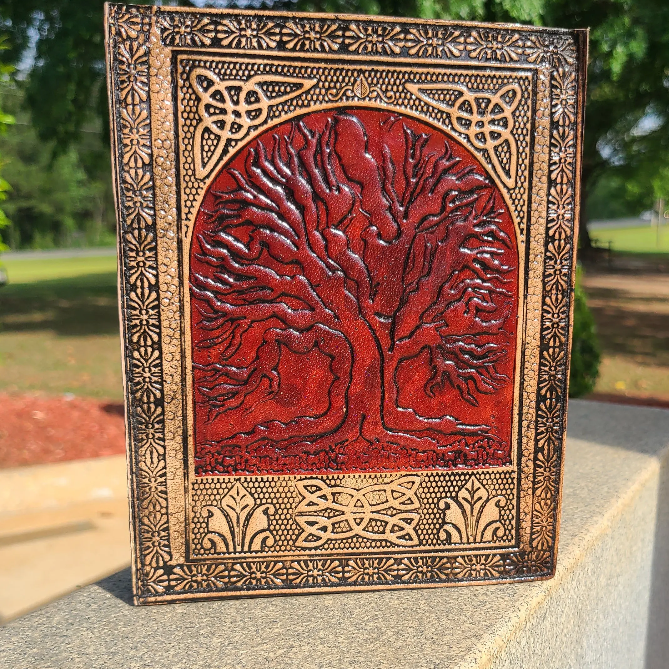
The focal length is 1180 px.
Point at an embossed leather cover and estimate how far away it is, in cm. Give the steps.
Location: (344, 297)
Edge pixels: (344, 20), (344, 589)
Apparent span = 589 − 20 = 569 px
Physical span ≈ 22.5 cm
Depth = focal length × physical span ÷ apparent span = 1180 × 22.5 ÷ 569 = 46.7 cm
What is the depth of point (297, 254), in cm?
46.0
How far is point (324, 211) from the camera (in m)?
0.460
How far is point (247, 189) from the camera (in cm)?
45.6
